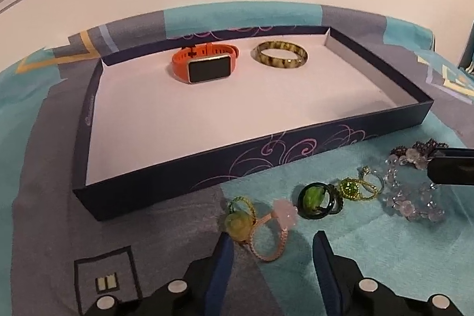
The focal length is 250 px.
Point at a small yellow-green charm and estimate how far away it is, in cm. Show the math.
Location: (237, 222)
Edge pixels: (224, 222), (251, 229)
Size in the image = √((251 - 224)² + (229 - 222)²) = 28 px
True size ≈ 1.5 cm
Depth = focal length · true size / size in the image = 250 · 1.5 / 28 = 13.4 cm
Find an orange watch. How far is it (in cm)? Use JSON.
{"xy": [201, 63], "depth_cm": 20.5}
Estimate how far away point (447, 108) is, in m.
0.263
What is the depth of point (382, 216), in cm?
15.1
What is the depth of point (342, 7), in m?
0.373
